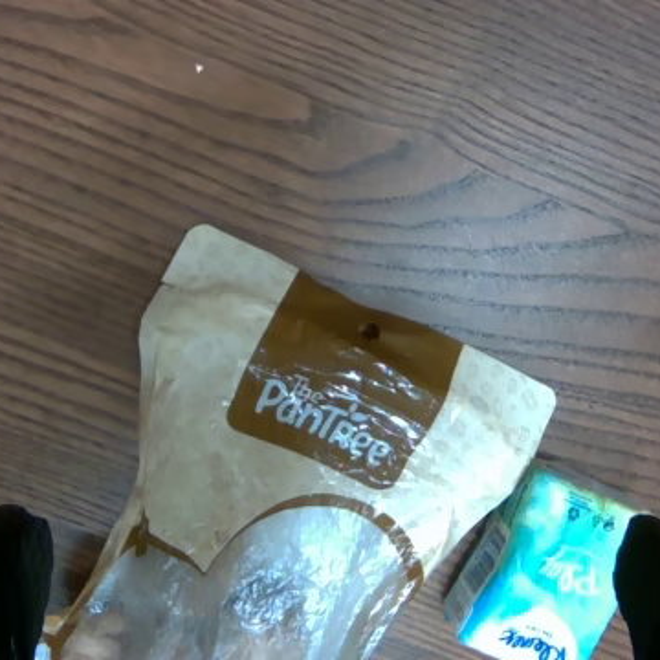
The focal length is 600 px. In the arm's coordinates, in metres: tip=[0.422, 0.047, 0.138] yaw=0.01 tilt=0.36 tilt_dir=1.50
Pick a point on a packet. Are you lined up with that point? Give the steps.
Packet: pixel (340, 433)
Where the gripper would land: (315, 392)
Offset right in the picture ~ 0.009 m
Offset up in the picture ~ -0.016 m
Picture right, in the arm's axes = (cos(yaw), sin(yaw)) = (cos(0.01), sin(0.01)) = (1.000, 0.010)
Picture up, in the arm's axes = (-sin(yaw), cos(yaw)) = (-0.010, 1.000)
Move = offset right * picture right + offset up * picture up = 0.009 * (1.000, 0.010) + (-0.016) * (-0.010, 1.000) = (0.009, -0.016) m
Target = tip + move = (0.422, 0.047) + (0.009, -0.016) = (0.431, 0.031) m
Length of the move = sqrt(0.009**2 + (-0.016)**2) = 0.018 m
Lined up (within 0.02 m)? 0.018 < 0.02, so yes
